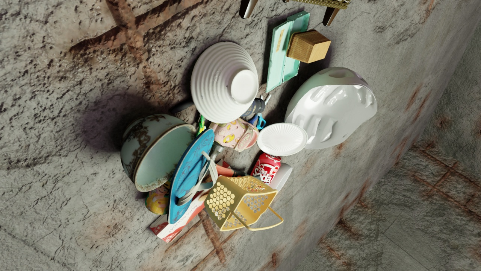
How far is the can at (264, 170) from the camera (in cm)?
115.1
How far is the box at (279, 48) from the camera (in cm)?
88.2
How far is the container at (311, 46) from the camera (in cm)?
86.7
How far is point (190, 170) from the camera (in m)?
0.747
